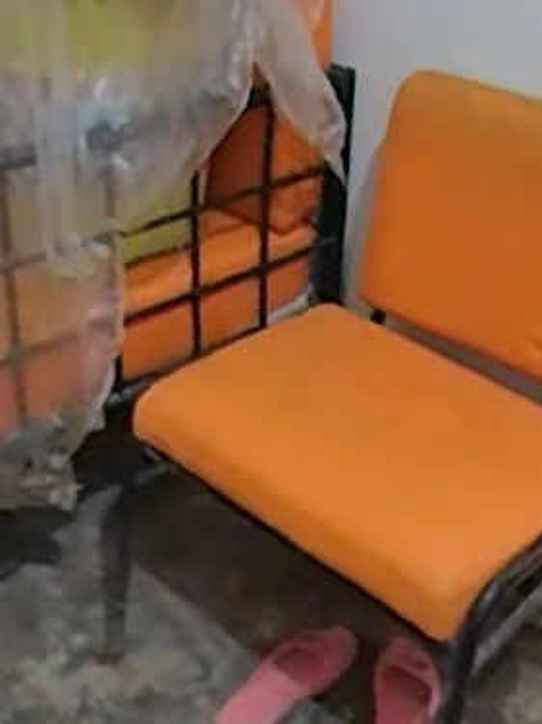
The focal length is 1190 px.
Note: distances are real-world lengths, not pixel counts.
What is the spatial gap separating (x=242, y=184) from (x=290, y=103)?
0.262 meters

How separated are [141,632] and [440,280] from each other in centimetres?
64.6

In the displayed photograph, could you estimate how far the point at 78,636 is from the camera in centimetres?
172.5

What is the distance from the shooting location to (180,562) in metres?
1.923

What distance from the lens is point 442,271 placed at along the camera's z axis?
156.7 cm

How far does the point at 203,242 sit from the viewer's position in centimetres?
167.1

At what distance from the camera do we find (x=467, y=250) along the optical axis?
4.979 feet

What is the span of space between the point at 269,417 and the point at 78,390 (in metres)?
0.273

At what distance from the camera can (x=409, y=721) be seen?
148.9 cm

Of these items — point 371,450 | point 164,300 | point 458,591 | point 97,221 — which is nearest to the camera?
point 458,591

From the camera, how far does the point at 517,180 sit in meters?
1.398

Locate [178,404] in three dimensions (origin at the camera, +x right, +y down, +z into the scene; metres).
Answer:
(-0.110, 0.050, 1.444)

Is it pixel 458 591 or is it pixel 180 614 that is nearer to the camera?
pixel 458 591

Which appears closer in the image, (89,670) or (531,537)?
(531,537)

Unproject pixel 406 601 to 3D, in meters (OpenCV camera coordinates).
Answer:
(0.132, 0.232, 1.157)

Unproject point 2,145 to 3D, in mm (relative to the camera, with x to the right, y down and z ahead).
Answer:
(-317, -257, 1431)

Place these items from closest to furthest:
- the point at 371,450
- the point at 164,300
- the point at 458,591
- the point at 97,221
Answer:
1. the point at 458,591
2. the point at 371,450
3. the point at 97,221
4. the point at 164,300

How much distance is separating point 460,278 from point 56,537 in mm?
782

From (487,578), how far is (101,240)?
0.639 m

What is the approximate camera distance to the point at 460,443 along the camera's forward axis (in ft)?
4.257

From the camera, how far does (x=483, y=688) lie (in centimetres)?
157.0

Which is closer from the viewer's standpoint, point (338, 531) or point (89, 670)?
point (338, 531)

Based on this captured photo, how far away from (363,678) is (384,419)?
0.414 meters
